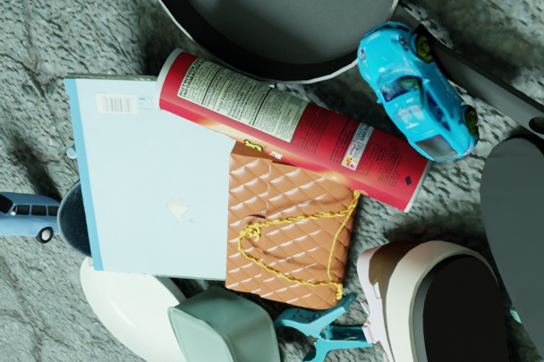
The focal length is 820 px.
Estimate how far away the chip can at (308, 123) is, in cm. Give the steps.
Opposite edges: (158, 75), (421, 182)
Physical span parallel to the image plane ≈ 22.1 cm
Span in the image = sqrt((421 - 158)^2 + (182 - 75)^2) = 284 px
Distance from the camera = focal length * physical span / span in the image = 820 * 22.1 / 284 = 63.8 cm
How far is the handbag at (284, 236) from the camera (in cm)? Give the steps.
Opposite edges: (237, 142), (331, 306)
Physical span parallel to the image plane ≈ 16.8 cm
Span in the image = sqrt((331 - 237)^2 + (306 - 142)^2) = 189 px
Distance from the camera = focal length * physical span / span in the image = 820 * 16.8 / 189 = 72.9 cm
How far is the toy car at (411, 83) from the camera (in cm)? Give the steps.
Opposite edges: (373, 27), (463, 157)
Physical span parallel to the image plane ≈ 10.5 cm
Span in the image = sqrt((463 - 373)^2 + (157 - 27)^2) = 158 px
Distance from the camera = focal length * physical span / span in the image = 820 * 10.5 / 158 = 54.5 cm
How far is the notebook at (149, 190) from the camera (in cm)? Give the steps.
Opposite edges: (149, 77), (149, 274)
Physical span parallel to the image plane ≈ 18.7 cm
Span in the image = 274 - 77 = 197 px
Distance from the camera = focal length * physical span / span in the image = 820 * 18.7 / 197 = 77.8 cm
